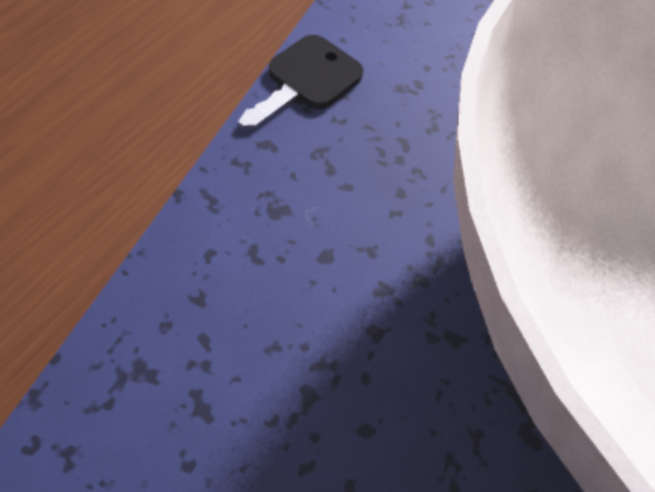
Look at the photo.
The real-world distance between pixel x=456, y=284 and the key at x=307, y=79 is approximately 7.7 centimeters.
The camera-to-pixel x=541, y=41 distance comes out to 17.1 centimeters.
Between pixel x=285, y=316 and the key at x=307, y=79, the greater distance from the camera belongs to the key at x=307, y=79.
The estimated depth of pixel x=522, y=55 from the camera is 16.6 centimeters.
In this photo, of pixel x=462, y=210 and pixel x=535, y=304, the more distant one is pixel x=535, y=304.
